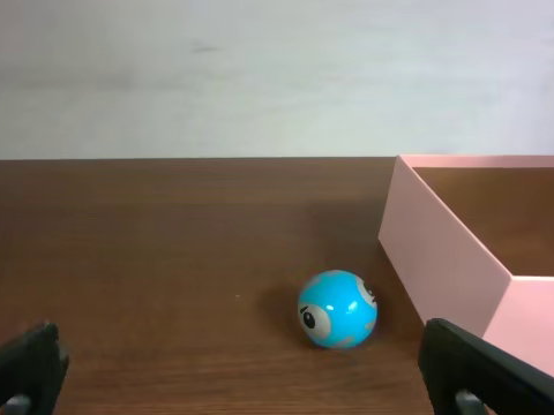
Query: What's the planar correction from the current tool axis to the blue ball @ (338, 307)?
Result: 6.6 centimetres right, then 10.7 centimetres down
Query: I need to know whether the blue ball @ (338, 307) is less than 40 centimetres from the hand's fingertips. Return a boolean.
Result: true
